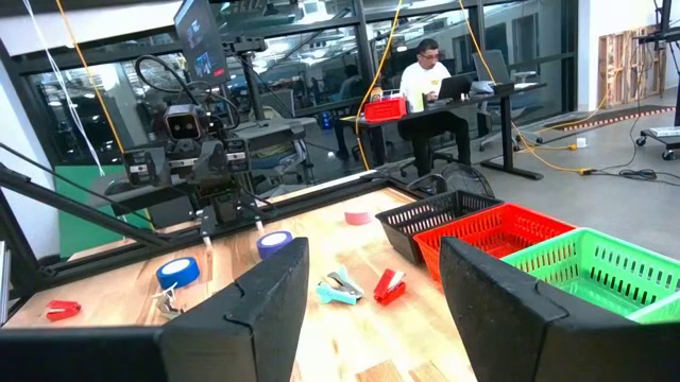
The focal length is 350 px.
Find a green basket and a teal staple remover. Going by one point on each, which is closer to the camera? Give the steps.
Green basket: pixel (598, 266), depth ≈ 35.3 cm
Teal staple remover: pixel (345, 293), depth ≈ 42.5 cm
Compare the depths: 35.3 < 42.5
Closer: green basket
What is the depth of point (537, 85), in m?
2.801
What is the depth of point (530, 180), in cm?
280.4
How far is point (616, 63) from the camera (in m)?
4.389
